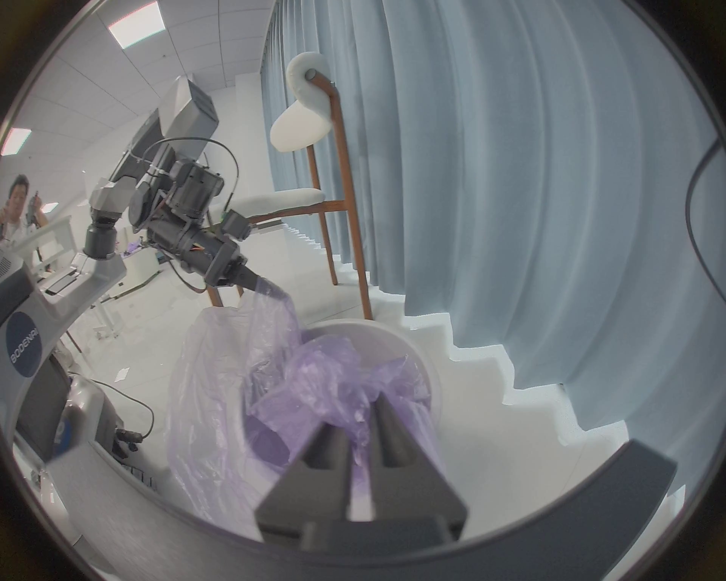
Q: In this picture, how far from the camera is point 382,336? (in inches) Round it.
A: about 11 in
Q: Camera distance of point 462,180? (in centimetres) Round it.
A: about 40 cm
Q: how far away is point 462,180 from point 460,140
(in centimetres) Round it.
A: about 10 cm
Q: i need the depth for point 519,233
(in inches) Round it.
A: about 12 in
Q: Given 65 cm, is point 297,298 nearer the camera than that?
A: no
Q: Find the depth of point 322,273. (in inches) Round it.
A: about 44 in
